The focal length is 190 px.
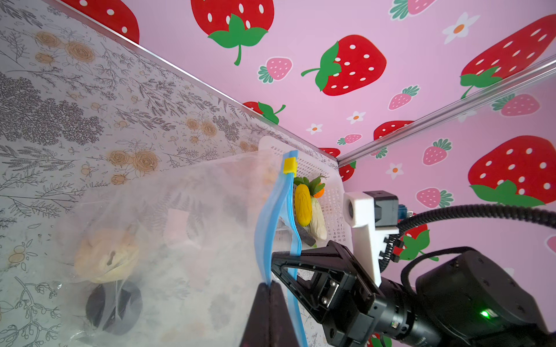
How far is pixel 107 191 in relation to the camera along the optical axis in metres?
0.332

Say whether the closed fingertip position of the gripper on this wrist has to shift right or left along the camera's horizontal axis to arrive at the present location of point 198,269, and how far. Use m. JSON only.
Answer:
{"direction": "left", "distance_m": 0.142}

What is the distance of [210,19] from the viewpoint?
42.5 cm

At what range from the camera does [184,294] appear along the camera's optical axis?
360 mm

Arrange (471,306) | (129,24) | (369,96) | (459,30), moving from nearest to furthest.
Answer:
(471,306) → (129,24) → (459,30) → (369,96)

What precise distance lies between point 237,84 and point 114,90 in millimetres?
299

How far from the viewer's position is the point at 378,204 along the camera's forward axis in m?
0.190

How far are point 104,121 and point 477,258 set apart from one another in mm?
563

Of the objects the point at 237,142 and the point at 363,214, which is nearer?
the point at 363,214

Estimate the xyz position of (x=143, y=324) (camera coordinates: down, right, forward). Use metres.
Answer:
(0.213, -0.202, 0.310)

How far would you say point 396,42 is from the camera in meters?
0.480

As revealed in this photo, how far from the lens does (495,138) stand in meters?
0.574

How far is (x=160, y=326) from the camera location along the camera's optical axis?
0.325 m

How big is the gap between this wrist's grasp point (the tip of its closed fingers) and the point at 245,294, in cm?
37.3

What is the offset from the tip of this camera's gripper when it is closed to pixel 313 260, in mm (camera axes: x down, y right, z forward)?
(29, 48, 116)

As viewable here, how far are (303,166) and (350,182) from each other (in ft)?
1.358

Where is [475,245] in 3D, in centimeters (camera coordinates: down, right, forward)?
(17.0, 59.1, 55.5)

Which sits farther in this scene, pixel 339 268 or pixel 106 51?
pixel 106 51

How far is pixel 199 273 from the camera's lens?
386 mm

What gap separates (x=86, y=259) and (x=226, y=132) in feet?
1.223

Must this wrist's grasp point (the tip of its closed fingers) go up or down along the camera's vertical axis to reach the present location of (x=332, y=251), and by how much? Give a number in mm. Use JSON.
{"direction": "down", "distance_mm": 26}

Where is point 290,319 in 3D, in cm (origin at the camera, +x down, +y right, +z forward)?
(4.5, 0.7, 6.8)

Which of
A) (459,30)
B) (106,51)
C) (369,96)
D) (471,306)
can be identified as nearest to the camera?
(471,306)

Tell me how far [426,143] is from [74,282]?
98.8 cm

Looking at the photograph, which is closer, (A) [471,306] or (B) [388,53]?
(A) [471,306]

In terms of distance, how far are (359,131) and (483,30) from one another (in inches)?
14.89

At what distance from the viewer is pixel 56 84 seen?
33.1 cm
